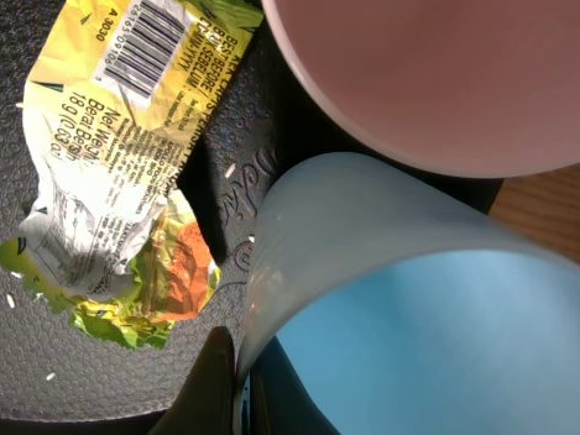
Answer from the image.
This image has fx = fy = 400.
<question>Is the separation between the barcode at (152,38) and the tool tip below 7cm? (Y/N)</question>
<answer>N</answer>
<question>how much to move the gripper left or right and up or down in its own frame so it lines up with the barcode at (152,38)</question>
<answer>left by 2.6cm; up by 6.8cm</answer>
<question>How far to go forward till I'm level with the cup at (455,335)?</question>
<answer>1.4cm</answer>
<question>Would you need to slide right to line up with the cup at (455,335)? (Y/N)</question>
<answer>Y</answer>
